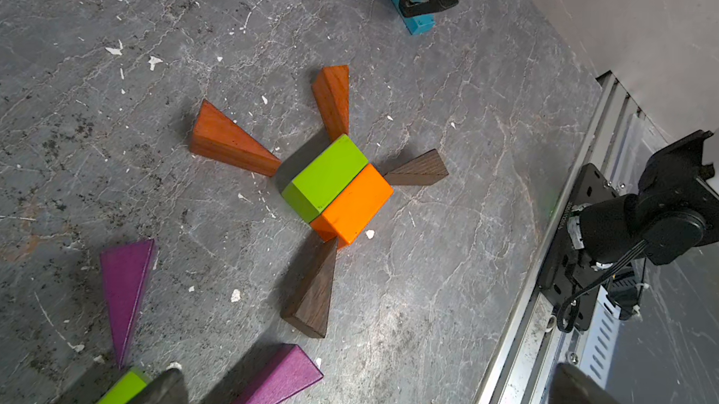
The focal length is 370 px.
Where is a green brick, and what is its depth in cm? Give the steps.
Pixel: (316, 187)
Edge pixels: (294, 209), (356, 146)
Span in pixels = √((356 - 294)² + (209 - 146)²) = 88 px
Actual span ≈ 6.5 cm
Depth = focal length × actual span / span in pixels = 370 × 6.5 / 88 = 27.3 cm
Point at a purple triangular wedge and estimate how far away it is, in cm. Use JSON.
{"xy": [291, 372], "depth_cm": 21.5}
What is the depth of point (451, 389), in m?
0.29
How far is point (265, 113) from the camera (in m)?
0.29
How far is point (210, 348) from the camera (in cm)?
22.6
